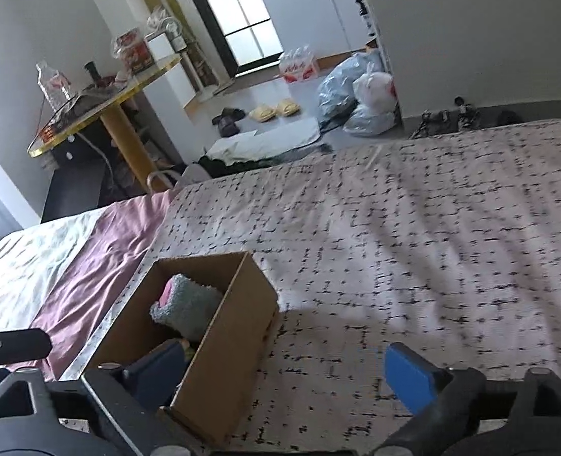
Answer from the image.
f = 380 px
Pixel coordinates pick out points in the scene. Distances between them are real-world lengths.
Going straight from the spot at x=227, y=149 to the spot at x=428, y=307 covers 179.6 cm.
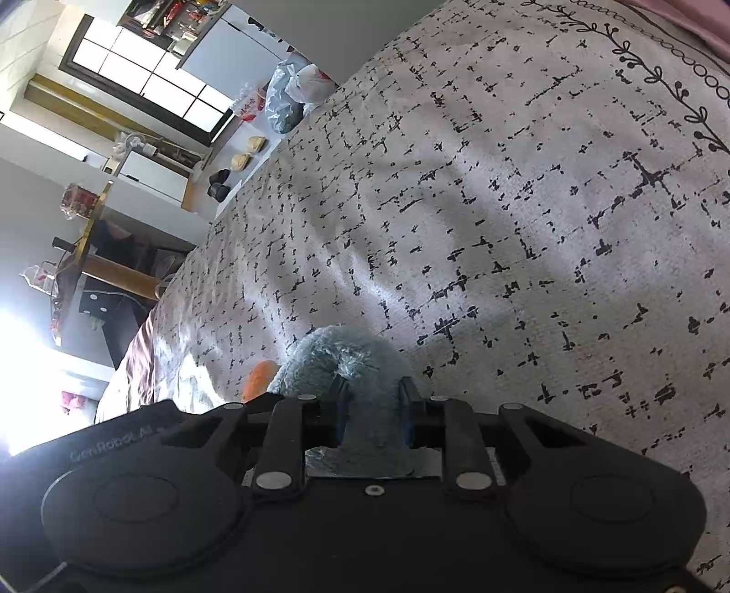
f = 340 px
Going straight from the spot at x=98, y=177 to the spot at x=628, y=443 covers 204.4 cm.
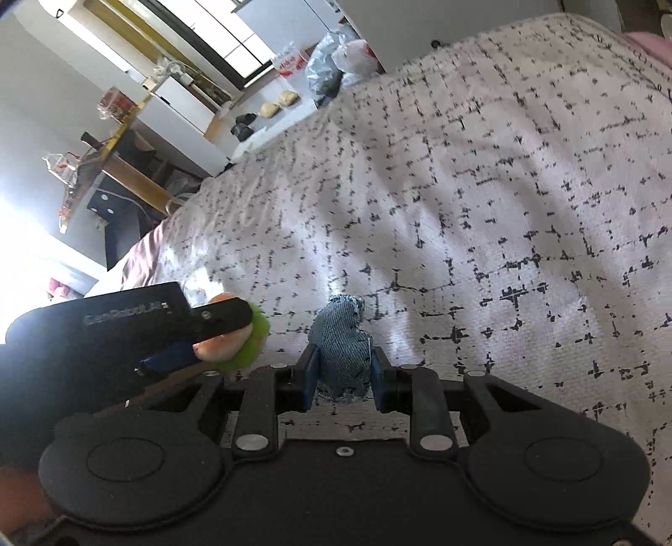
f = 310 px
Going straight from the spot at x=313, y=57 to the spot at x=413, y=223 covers 150.7 cm.
